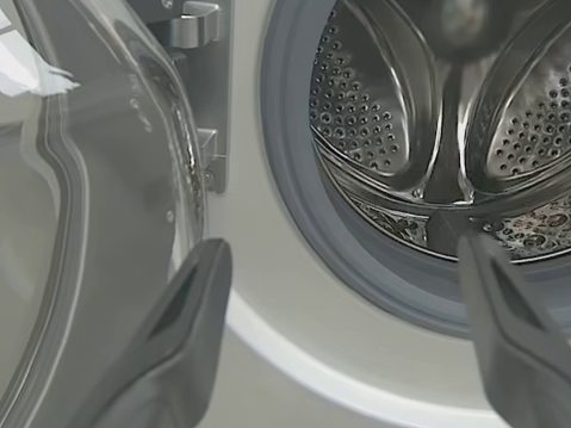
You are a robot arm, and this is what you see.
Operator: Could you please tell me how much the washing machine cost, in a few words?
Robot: Sorry, the photo can't tell me.
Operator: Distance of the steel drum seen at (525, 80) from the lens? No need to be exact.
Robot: 58 cm.
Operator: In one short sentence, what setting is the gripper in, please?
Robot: It is right in front of an open front-loading washing machine.
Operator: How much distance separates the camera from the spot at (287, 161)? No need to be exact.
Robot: 33 cm.
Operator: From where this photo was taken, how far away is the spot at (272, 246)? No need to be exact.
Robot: 36 cm.
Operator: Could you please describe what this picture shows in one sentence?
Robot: A two-fingered gripper is in front of an open front-loading washing machine, with its clear door swung to the left and its perforated metal drum visible inside.
